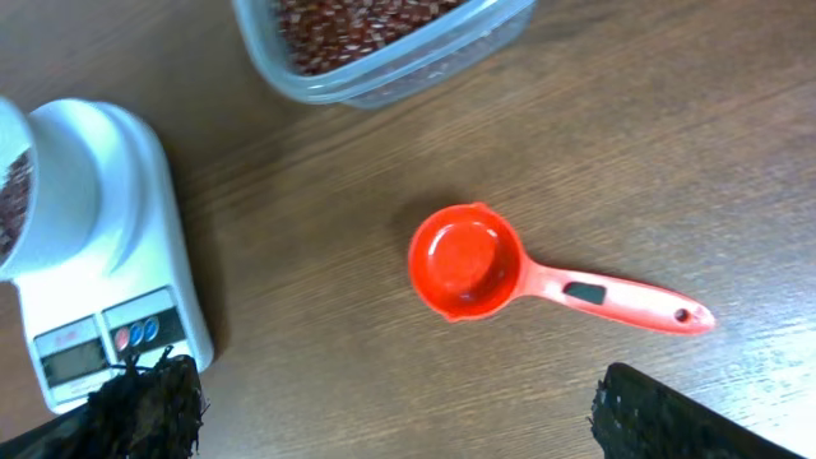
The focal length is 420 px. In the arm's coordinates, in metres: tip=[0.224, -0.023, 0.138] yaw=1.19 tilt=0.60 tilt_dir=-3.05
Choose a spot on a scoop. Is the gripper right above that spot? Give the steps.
Scoop: at (474, 269)
Spot straight below the gripper: (477, 318)
Gap right in the image ≈ -0.003 m
Gap up in the image ≈ 0.026 m
Image right, in the arm's axes = (cos(yaw), sin(yaw)) = (cos(1.19), sin(1.19)) = (0.372, 0.928)
Image up, in the arm's axes = (-sin(yaw), cos(yaw)) = (-0.928, 0.372)
Move = gap right × image right + gap up × image up = -0.003 × (0.372, 0.928) + 0.026 × (-0.928, 0.372) = (-0.025, 0.007) m
New position = tip + move = (0.224, -0.023) + (-0.025, 0.007) = (0.199, -0.016) m
Distance to move = √((-0.025)² + 0.007²) = 0.026 m
Lined up (within 0.02 m)? 0.026 ≥ 0.02, so no
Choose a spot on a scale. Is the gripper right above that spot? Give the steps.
Scale: at (109, 304)
Spot straight below the gripper: (477, 318)
Gap right in the image ≈ -0.263 m
Gap up in the image ≈ -0.001 m
Image right, in the arm's axes = (cos(yaw), sin(yaw)) = (cos(1.19), sin(1.19)) = (0.372, 0.928)
Image up, in the arm's axes = (-sin(yaw), cos(yaw)) = (-0.928, 0.372)
Move = gap right × image right + gap up × image up = -0.263 × (0.372, 0.928) + (-0.001) × (-0.928, 0.372) = (-0.097, -0.244) m
New position = tip + move = (0.224, -0.023) + (-0.097, -0.244) = (0.127, -0.267) m
Distance to move = √((-0.097)² + (-0.244)²) = 0.263 m
Lined up (within 0.02 m)? 0.263 ≥ 0.02, so no
